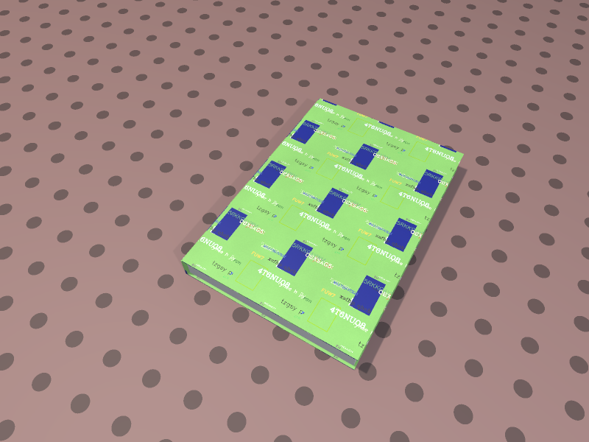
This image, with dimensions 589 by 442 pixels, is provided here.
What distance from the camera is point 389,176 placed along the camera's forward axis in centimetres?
35.2

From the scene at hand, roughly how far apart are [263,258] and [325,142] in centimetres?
12.0

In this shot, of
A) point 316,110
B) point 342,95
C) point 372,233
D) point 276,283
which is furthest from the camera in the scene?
point 342,95

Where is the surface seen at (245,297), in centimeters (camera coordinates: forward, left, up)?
(30.0, 3.3, -5.1)

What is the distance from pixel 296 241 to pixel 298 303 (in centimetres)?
4.8

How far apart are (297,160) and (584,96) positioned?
0.983 ft

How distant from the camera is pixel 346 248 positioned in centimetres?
31.4

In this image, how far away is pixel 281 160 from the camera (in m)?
0.36

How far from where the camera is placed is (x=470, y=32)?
1.640 feet

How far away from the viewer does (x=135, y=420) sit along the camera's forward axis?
267 mm

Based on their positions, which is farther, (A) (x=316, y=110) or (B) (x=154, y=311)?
(A) (x=316, y=110)

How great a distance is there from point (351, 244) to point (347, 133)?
0.11 metres

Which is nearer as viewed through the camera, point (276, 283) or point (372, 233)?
point (276, 283)

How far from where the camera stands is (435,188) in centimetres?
34.5

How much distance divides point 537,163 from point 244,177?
251 millimetres

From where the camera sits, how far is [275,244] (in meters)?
0.32

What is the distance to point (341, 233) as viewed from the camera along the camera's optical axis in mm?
321

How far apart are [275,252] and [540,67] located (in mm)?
356

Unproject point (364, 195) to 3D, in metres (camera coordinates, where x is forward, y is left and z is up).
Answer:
(0.341, -0.053, 0.019)

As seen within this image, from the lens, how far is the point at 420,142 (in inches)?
14.71

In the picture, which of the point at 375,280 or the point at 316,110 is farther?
the point at 316,110

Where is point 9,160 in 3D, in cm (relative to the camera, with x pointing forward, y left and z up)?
(38.6, 24.4, 5.2)

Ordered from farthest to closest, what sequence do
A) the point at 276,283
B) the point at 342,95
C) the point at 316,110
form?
the point at 342,95 > the point at 316,110 > the point at 276,283
